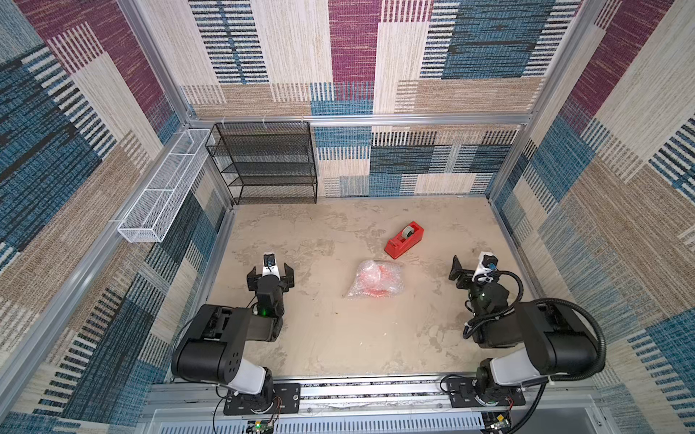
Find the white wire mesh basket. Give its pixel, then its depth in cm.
(152, 215), 72.1 cm
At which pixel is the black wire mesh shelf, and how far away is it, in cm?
(264, 163), 111.8 cm
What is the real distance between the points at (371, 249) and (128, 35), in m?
0.950
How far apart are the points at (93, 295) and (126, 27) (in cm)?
67.3
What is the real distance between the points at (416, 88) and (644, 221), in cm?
68.2
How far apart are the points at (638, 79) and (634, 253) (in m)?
0.396
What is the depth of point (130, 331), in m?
0.709
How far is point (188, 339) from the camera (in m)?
0.466
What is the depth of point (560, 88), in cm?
85.6
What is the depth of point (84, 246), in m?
0.586
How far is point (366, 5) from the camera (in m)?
0.712
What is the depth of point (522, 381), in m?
0.580
